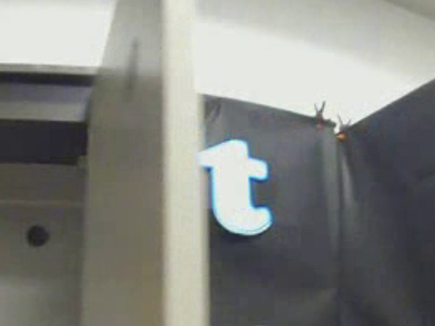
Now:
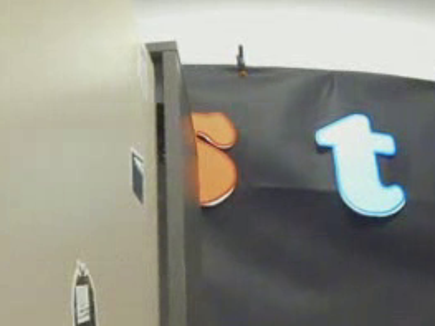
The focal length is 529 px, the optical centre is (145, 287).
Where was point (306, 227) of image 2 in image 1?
hidden
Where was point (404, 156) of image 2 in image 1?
[274, 182]
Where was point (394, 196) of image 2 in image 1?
[262, 217]
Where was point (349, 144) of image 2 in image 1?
[227, 167]
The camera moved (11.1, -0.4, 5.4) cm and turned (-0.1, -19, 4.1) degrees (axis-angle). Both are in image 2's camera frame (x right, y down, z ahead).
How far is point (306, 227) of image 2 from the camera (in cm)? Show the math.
Match in image 1: hidden, so can't triangulate
Depth by eye ≈ 96.9 cm
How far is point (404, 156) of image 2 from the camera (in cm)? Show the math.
Match in image 1: (274, 182)
Lens distortion: too large to triangulate
Depth by eye ≈ 97.5 cm
